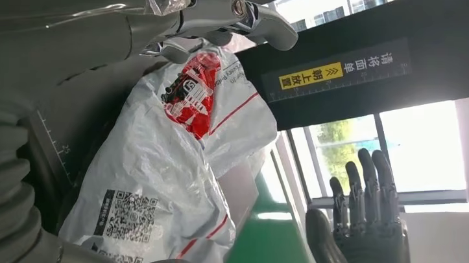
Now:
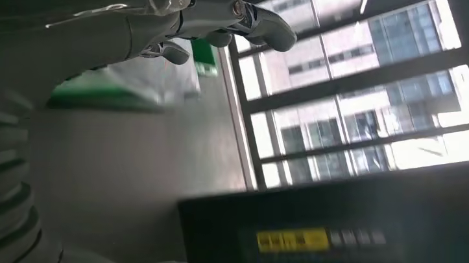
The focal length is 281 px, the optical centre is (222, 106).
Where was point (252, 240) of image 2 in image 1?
[275, 82]
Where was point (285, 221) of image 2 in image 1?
[304, 61]
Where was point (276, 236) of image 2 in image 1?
[296, 76]
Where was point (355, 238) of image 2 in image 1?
[366, 63]
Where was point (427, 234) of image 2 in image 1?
[430, 47]
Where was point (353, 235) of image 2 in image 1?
[365, 61]
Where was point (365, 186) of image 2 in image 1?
[377, 15]
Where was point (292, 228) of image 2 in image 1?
[310, 67]
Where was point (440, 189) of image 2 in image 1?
[447, 5]
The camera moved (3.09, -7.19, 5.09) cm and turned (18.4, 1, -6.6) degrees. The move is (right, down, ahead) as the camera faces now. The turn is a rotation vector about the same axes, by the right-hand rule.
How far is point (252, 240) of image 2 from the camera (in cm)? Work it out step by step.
Match in image 1: (275, 82)
Lens distortion: small
With the camera's turn undone = (275, 82) rotated by (-18.4, -1, 6.6) degrees = (268, 180)
Parallax in y = 180 − 240 = -60 px
Pixels from centre = 180 − 106 = 74 px
Depth = (focal length × move down − pixels from centre × move ahead) / parallax = (281 × (-7.19) − 74 × 5.09) / (-60) = (-2020.39 − 376.66) / (-60) = -2397.05 / (-60) = 40.0 cm
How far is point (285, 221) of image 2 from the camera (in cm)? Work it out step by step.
Match in image 1: (304, 61)
Lens distortion: small
With the camera's turn undone = (304, 61) rotated by (-18.4, -1, 6.6) degrees = (299, 161)
Parallax in y = 161 − 221 = -60 px
Pixels from centre = 161 − 106 = 55 px
Depth = (focal length × move down − pixels from centre × move ahead) / parallax = (281 × (-7.19) − 55 × 5.09) / (-60) = (-2020.39 − 279.95) / (-60) = -2300.34 / (-60) = 38.3 cm
